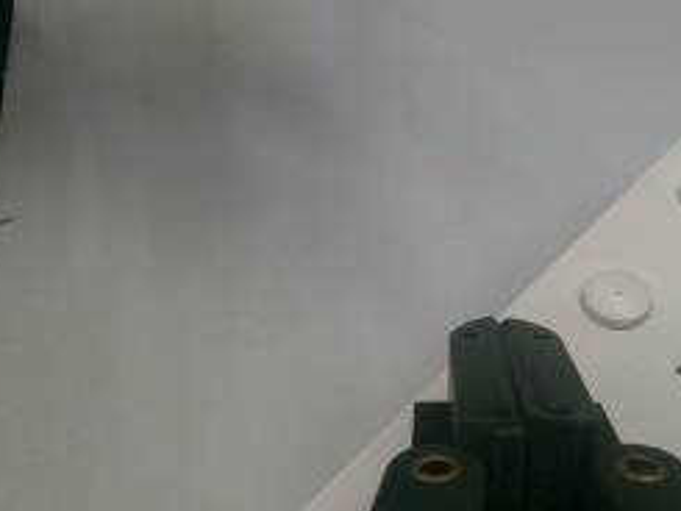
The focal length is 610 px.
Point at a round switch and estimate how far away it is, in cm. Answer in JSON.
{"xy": [615, 292], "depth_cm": 13.1}
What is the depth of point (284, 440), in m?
0.150
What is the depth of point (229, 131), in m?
0.218
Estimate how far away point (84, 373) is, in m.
0.162
